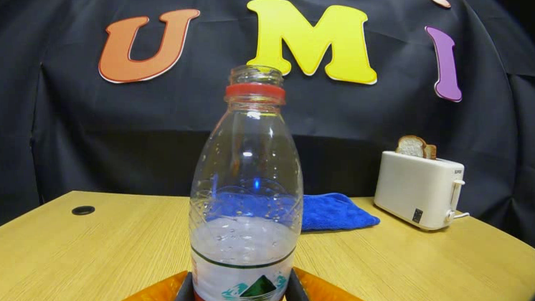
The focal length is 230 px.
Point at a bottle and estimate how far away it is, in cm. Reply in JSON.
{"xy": [246, 188], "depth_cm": 9.6}
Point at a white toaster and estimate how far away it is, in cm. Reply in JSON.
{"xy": [418, 188], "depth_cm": 33.9}
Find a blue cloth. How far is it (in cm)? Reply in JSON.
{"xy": [332, 213], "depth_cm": 38.6}
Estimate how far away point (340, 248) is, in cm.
30.2
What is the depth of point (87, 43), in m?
0.433
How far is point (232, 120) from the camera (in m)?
0.102
